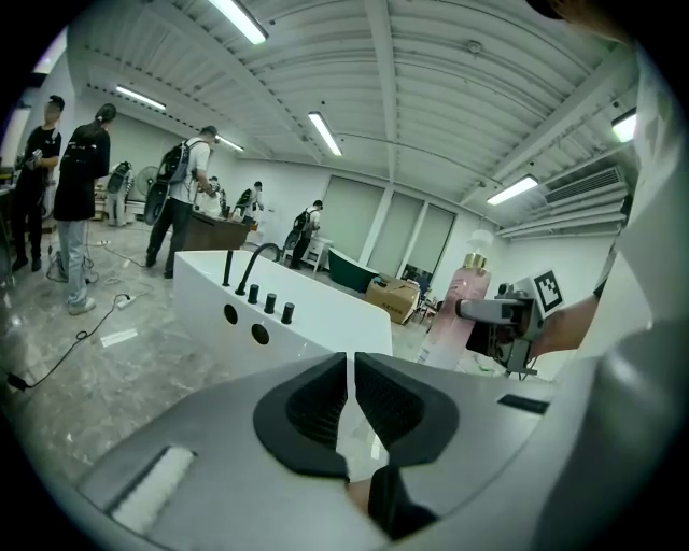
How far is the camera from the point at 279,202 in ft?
14.65

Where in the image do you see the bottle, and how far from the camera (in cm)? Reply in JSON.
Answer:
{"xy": [467, 285], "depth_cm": 21.0}

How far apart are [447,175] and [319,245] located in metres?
3.26

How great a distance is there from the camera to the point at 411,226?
12.962ft

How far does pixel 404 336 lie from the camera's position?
7.536 feet

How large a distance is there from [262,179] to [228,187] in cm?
152.6

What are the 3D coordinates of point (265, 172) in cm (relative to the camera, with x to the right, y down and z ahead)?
(-263.4, -323.3, 446.4)

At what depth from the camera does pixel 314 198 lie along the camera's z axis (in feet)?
13.97

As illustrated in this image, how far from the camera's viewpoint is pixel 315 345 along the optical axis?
62.2 centimetres

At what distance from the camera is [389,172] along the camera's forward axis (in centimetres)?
340.4

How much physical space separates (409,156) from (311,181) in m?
2.72

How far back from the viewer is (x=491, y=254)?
321.2cm

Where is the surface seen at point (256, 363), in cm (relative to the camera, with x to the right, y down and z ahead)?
(-47.1, 47.6, 72.4)

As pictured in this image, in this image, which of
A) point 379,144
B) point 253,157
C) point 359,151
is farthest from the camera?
point 253,157

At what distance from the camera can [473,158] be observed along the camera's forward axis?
1874mm

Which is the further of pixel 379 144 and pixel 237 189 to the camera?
pixel 237 189

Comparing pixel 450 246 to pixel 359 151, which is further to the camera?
pixel 450 246

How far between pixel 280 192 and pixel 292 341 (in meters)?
4.98
